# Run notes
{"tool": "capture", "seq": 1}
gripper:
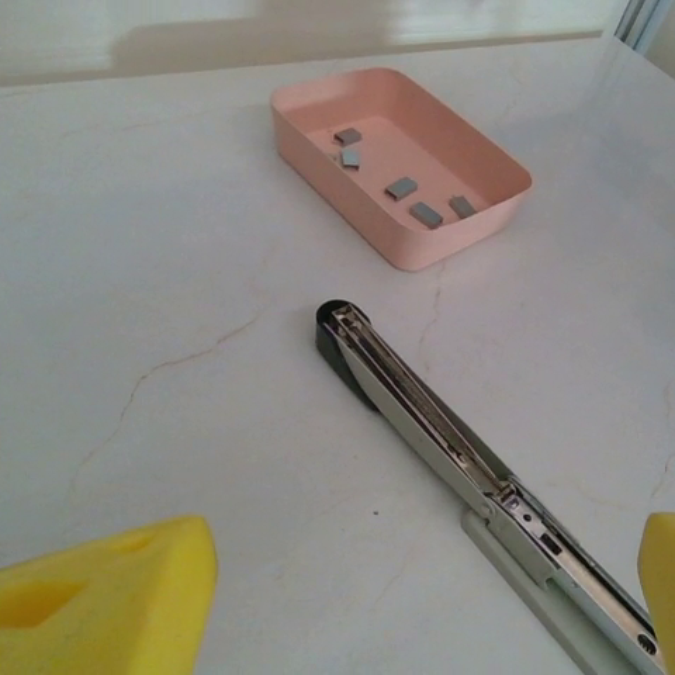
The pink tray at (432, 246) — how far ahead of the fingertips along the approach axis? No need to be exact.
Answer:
Approximately 289 mm
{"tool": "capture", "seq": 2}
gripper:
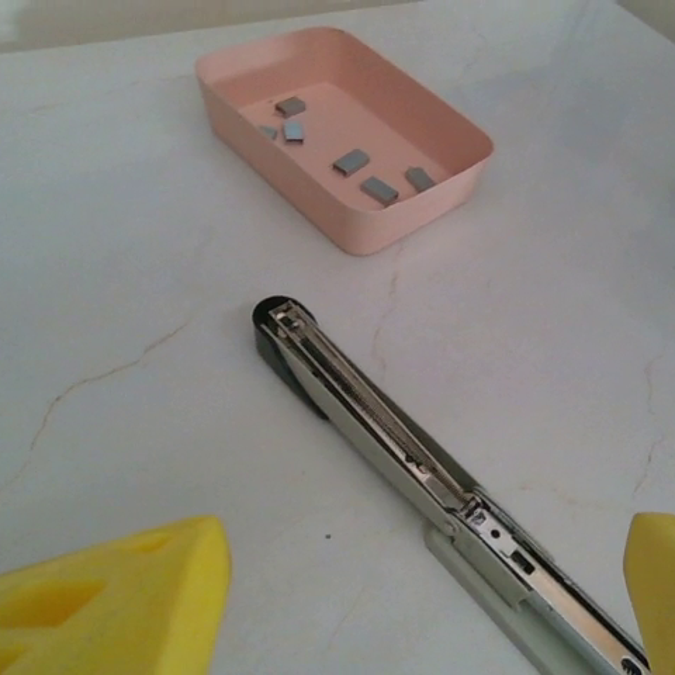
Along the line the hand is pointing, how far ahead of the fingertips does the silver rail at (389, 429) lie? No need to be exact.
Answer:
Approximately 141 mm
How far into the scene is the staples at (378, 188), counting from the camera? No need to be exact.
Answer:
Approximately 378 mm
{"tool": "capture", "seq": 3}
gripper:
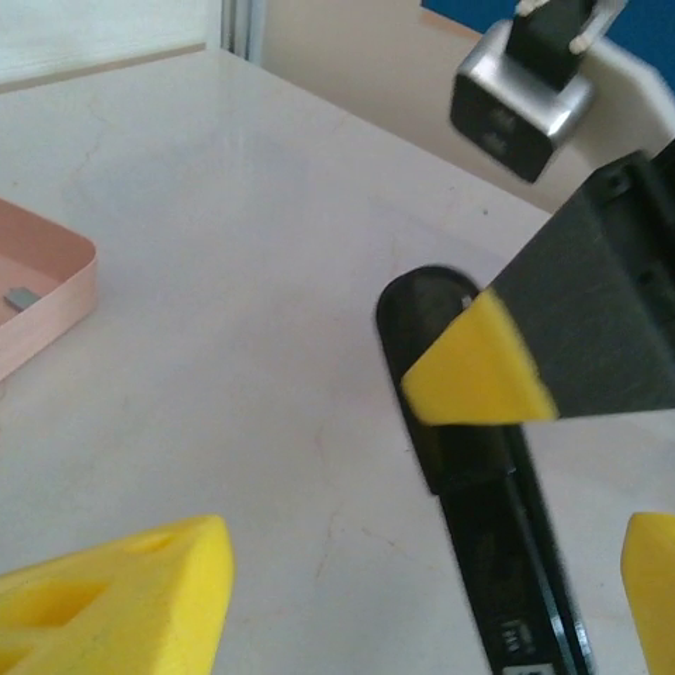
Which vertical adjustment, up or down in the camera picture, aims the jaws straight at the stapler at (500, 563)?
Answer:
Down
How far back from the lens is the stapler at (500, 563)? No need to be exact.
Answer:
Approximately 154 mm
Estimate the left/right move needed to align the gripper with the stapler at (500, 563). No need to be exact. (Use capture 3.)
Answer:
Right: 21 mm
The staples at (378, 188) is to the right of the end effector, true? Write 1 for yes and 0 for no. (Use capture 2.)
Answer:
0
